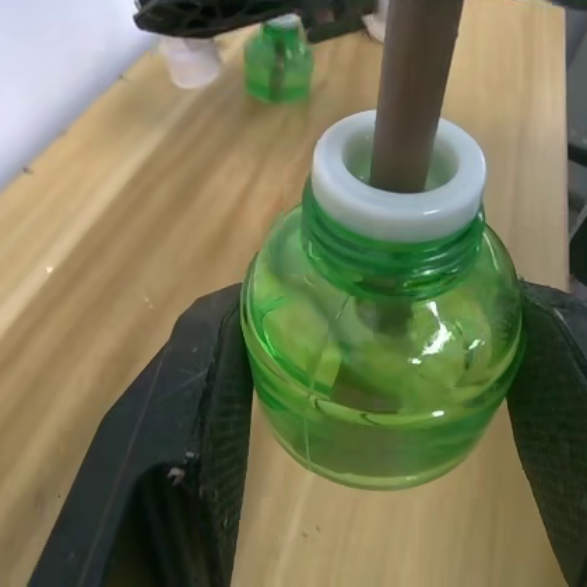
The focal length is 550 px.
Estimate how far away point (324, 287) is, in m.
0.071
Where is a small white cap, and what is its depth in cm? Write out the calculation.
Location: (193, 62)
Edge pixels: (165, 62), (221, 62)
Span in pixels = 221 - 165 = 56 px
True span ~ 2.6 cm
Distance = focal length * true span / span in pixels = 550 * 2.6 / 56 = 25.5 cm
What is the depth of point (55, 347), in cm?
22.9
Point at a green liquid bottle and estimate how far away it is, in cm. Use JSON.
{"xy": [382, 299], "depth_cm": 6.9}
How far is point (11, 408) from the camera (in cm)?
21.1
